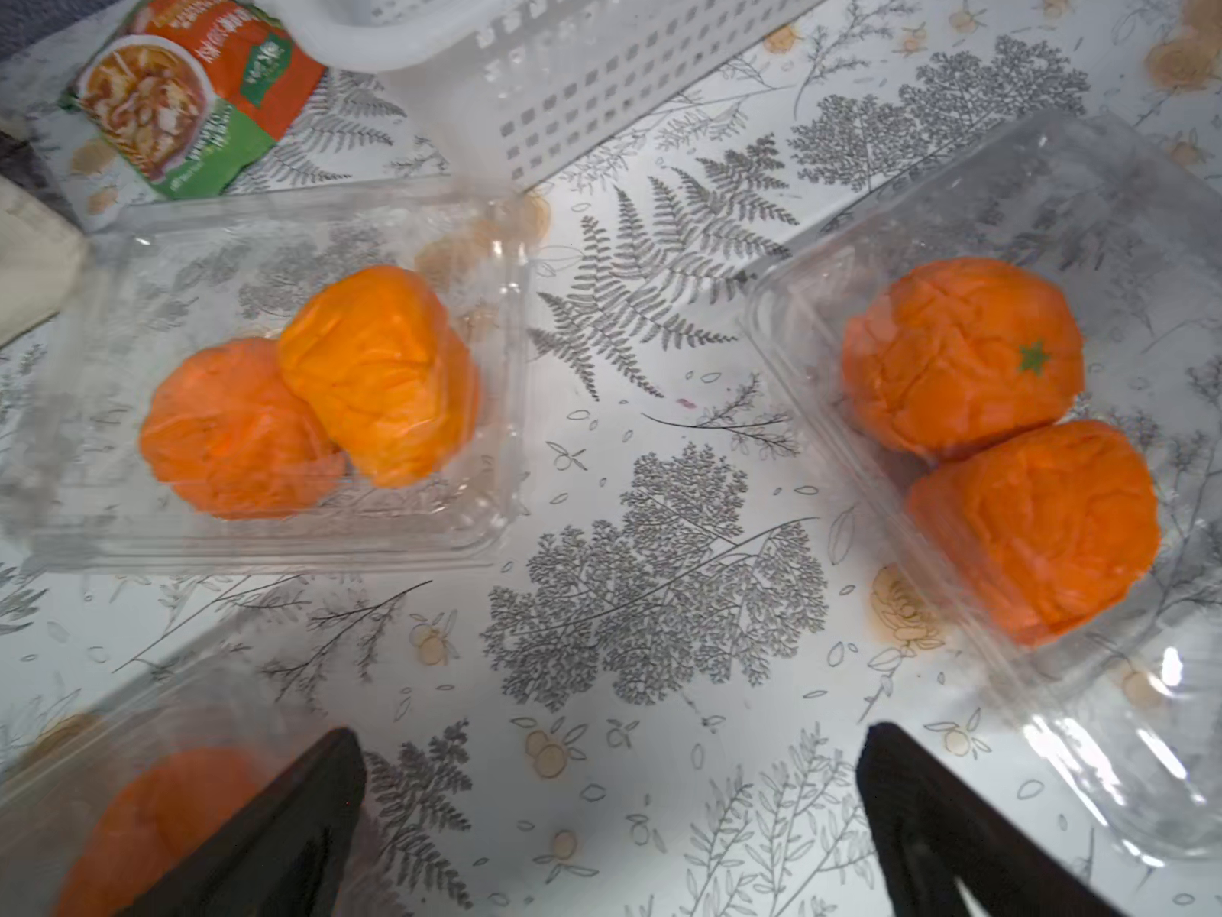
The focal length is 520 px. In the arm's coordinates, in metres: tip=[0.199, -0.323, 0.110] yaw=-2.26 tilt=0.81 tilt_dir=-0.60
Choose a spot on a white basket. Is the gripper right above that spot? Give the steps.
White basket: pixel (518, 81)
Spot straight below the gripper: (629, 700)
Offset right in the picture ≈ -0.036 m
Offset up in the picture ≈ 0.206 m
Picture right, in the arm's axes = (cos(yaw), sin(yaw)) = (cos(-2.26), sin(-2.26)) = (-0.636, -0.772)
Picture up, in the arm's axes = (-sin(yaw), cos(yaw)) = (0.772, -0.636)
Move = offset right × picture right + offset up × picture up = -0.036 × (-0.636, -0.772) + 0.206 × (0.772, -0.636) = (0.182, -0.103) m
New position = tip + move = (0.199, -0.323) + (0.182, -0.103) = (0.381, -0.426) m
Distance to move = √(0.182² + (-0.103)²) = 0.209 m
Lined up (within 0.02 m)? 0.209 ≥ 0.02, so no
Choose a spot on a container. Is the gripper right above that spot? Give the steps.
Container: pixel (208, 272)
Spot straight below the gripper: (629, 700)
Offset right in the picture ≈ -0.221 m
Offset up in the picture ≈ 0.193 m
Picture right, in the arm's axes = (cos(yaw), sin(yaw)) = (cos(-2.26), sin(-2.26)) = (-0.636, -0.772)
Picture up, in the arm's axes = (-sin(yaw), cos(yaw)) = (0.772, -0.636)
Move = offset right × picture right + offset up × picture up = -0.221 × (-0.636, -0.772) + 0.193 × (0.772, -0.636) = (0.290, 0.048) m
New position = tip + move = (0.199, -0.323) + (0.290, 0.048) = (0.489, -0.275) m
Distance to move = √(0.290² + 0.048²) = 0.294 m
Lined up (within 0.02 m)? 0.294 ≥ 0.02, so no
